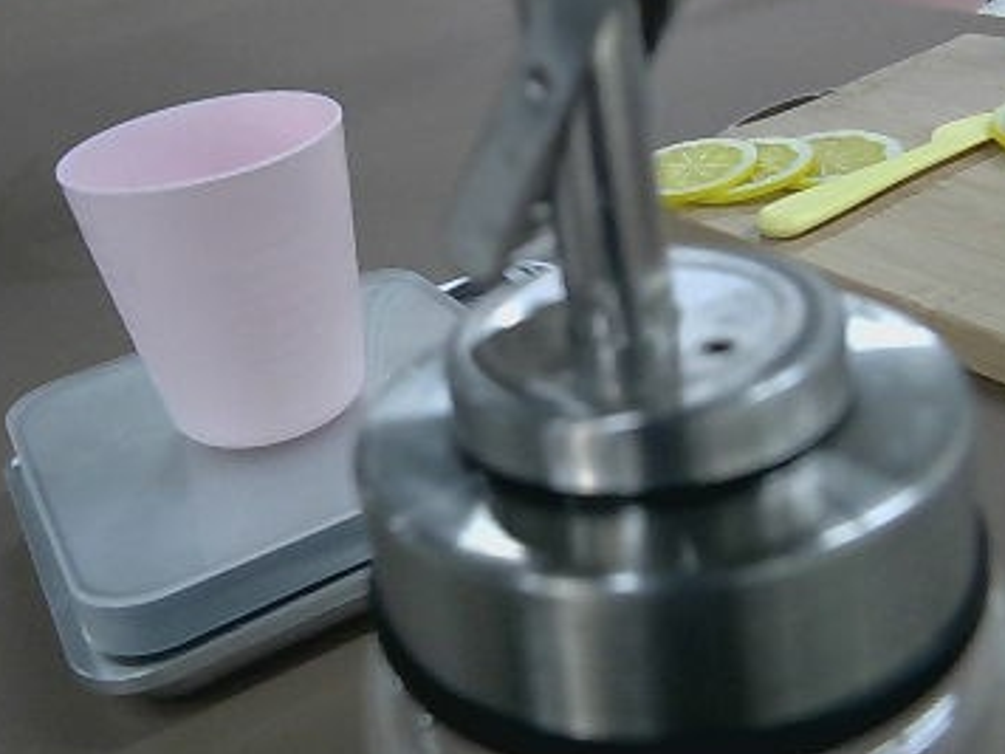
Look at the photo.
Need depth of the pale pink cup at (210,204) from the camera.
about 31.8 cm
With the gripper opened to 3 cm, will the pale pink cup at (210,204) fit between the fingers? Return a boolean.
false
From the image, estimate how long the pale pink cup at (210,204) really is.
about 10.4 cm
